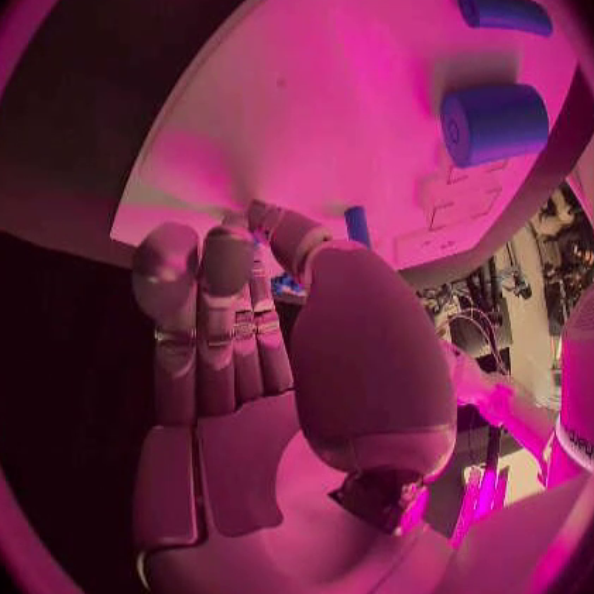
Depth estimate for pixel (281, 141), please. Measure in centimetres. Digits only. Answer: 8.5
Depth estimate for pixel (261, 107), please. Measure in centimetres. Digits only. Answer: 6.6
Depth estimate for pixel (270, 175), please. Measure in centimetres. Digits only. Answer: 10.4
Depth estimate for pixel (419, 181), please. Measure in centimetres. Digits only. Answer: 11.8
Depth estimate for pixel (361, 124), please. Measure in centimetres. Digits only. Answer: 7.9
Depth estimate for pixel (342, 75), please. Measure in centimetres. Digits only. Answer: 5.6
